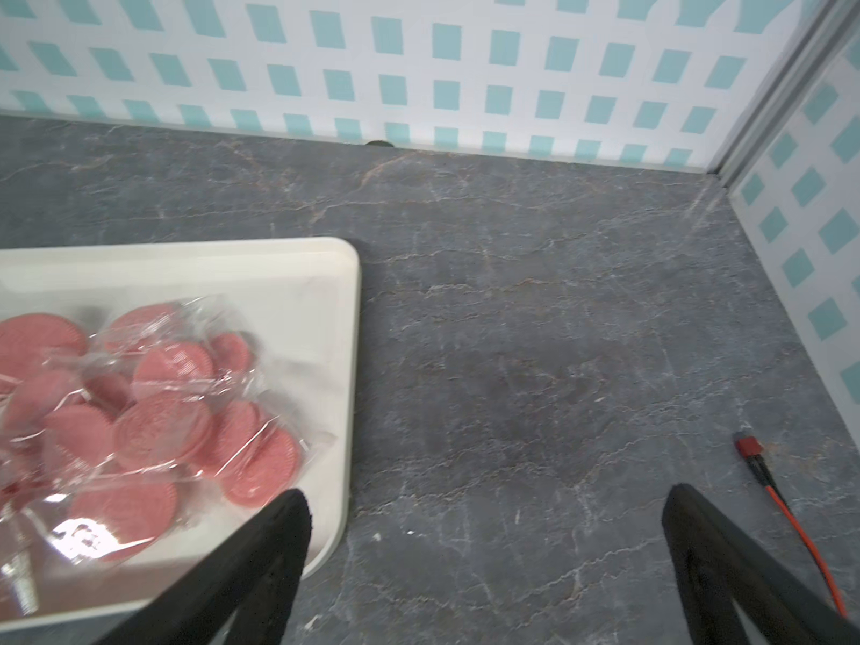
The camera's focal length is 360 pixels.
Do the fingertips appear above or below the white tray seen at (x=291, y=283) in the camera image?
below

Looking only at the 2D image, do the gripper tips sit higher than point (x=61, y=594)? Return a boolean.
true

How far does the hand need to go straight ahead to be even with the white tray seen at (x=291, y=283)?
21.6 cm

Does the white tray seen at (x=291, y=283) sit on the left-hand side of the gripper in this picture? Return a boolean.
true

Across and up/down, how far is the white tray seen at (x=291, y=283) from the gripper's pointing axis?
left by 16.0 cm, down by 2.7 cm

